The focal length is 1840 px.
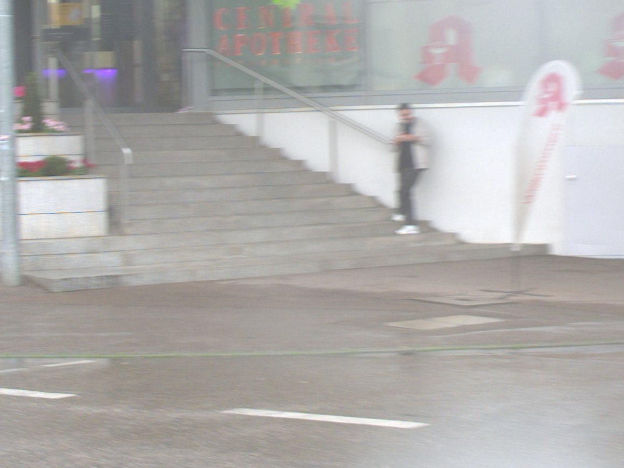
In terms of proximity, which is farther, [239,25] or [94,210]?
[239,25]

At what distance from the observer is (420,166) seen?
24.5 meters

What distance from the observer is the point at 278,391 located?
44.8 ft

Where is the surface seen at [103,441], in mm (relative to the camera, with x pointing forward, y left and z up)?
(11044, 1251, -1235)

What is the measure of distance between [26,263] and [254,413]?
364 inches

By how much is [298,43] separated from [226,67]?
1.16 m

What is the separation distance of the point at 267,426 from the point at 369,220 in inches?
516

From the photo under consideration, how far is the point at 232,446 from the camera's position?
35.5ft

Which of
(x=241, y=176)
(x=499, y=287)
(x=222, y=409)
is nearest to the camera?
(x=222, y=409)

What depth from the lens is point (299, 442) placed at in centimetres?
1102

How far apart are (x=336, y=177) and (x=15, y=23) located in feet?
16.0

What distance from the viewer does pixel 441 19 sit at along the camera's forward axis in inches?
983

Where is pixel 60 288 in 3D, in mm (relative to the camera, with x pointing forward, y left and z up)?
(21050, 2878, -620)

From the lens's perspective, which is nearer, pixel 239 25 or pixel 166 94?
pixel 239 25

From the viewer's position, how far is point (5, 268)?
21.7 meters

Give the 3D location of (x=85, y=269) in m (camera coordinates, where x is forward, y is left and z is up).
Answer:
(21.89, 2.70, -0.42)

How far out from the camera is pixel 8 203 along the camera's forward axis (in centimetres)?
2228

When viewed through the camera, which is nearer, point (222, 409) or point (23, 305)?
point (222, 409)

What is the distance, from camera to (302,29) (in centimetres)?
2571

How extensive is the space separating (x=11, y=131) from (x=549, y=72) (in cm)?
713

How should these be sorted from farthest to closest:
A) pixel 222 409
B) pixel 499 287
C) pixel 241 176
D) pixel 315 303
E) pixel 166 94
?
pixel 166 94 > pixel 241 176 > pixel 499 287 > pixel 315 303 > pixel 222 409

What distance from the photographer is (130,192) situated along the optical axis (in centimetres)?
2368

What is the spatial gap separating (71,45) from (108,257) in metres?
7.20
